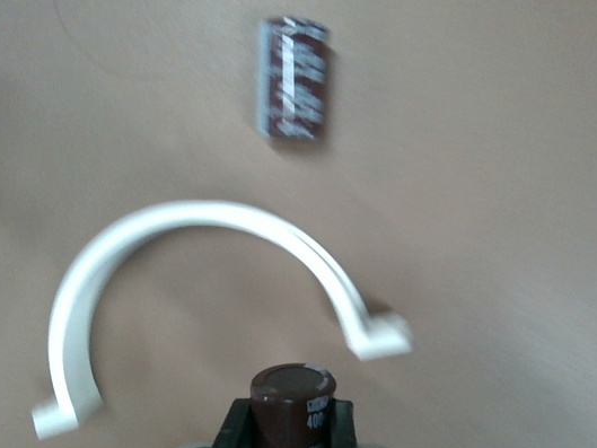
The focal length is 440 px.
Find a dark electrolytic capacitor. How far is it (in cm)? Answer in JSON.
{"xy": [293, 44], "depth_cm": 17.9}
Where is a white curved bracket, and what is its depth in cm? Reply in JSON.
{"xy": [378, 335], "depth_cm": 20.6}
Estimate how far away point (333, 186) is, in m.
0.216
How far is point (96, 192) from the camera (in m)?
0.225
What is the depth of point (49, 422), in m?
0.225
